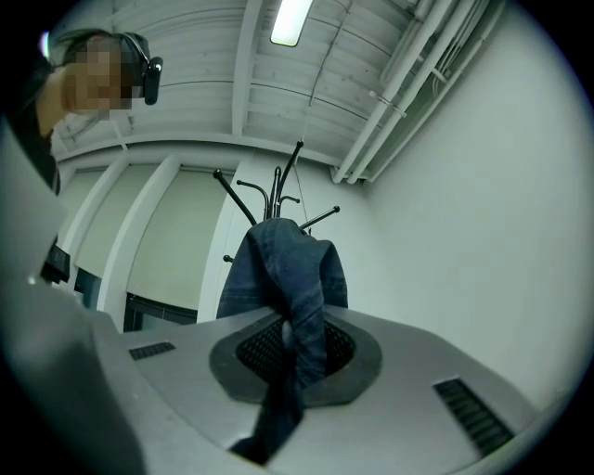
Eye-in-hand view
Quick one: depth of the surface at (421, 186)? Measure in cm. The surface at (421, 186) sits about 92.3cm away.
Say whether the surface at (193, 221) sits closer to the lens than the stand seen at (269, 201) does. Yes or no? no
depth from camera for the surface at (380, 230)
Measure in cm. 138.5cm, roughly.
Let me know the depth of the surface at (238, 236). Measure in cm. 95.8cm from the camera.
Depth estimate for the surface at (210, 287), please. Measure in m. Looks like 0.747m.
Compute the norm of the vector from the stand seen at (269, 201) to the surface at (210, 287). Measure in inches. About 27.0in.
